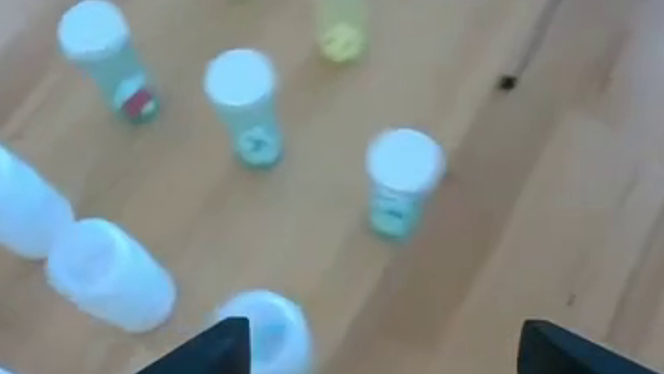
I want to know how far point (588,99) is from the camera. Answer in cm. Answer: 47.8 cm
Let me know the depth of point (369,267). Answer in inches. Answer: 10.8 in
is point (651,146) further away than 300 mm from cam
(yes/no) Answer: Yes
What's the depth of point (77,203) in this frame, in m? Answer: 0.290 m
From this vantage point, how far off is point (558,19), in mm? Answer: 510 mm
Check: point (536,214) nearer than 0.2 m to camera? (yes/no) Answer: No
